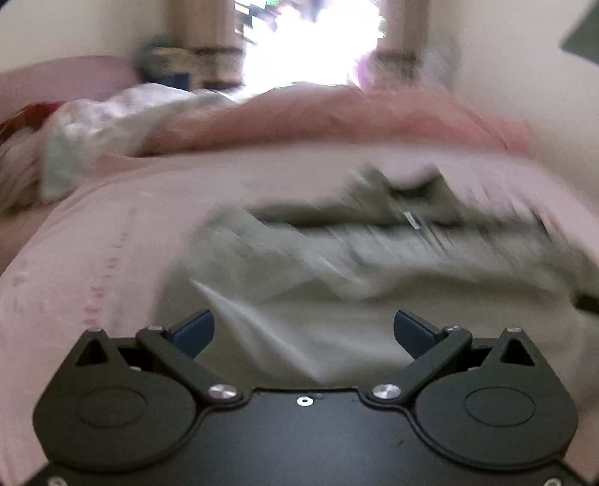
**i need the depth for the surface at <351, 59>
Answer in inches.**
99 in.

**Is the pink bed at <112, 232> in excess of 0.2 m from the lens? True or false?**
True.

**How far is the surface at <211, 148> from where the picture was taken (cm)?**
72 cm.

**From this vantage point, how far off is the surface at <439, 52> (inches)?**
77 in.

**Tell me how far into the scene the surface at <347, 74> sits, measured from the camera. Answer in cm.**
263 cm.

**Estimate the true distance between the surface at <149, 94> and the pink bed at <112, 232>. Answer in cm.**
136 cm.

